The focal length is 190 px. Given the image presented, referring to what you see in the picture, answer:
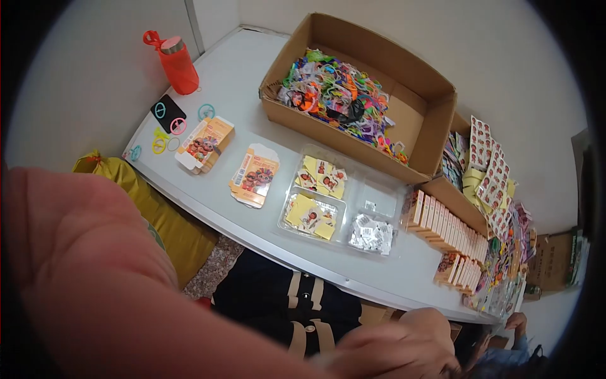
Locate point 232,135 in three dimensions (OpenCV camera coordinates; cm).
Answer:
(-16.7, -14.4, 45.2)

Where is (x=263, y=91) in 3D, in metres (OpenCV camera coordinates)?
(-0.073, -0.209, 0.357)

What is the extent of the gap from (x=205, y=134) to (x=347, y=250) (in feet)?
1.43

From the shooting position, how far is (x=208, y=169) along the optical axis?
0.43 metres

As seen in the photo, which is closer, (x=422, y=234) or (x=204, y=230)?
(x=422, y=234)

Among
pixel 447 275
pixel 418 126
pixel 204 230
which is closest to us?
pixel 447 275

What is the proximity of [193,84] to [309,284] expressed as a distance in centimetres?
63.4

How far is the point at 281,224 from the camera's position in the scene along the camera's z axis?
0.44 meters

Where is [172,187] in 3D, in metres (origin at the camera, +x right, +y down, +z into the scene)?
(-0.340, -0.013, 0.444)

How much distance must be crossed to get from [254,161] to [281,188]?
0.313 feet

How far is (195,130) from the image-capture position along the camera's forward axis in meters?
0.40

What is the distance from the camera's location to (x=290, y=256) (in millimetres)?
431

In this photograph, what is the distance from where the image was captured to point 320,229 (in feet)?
1.44

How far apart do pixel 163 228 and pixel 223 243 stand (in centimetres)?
47.7

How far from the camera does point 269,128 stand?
18.74 inches

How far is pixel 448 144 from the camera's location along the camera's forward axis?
484 millimetres

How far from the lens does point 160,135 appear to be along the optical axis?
0.43m

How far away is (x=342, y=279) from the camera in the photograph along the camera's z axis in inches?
16.96

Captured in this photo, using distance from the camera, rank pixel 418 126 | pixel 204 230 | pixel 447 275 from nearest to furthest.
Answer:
1. pixel 447 275
2. pixel 418 126
3. pixel 204 230

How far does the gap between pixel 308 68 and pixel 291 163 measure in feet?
0.83

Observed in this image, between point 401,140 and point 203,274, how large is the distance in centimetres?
116.8

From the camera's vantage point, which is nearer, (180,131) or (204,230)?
(180,131)

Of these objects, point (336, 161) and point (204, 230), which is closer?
point (336, 161)
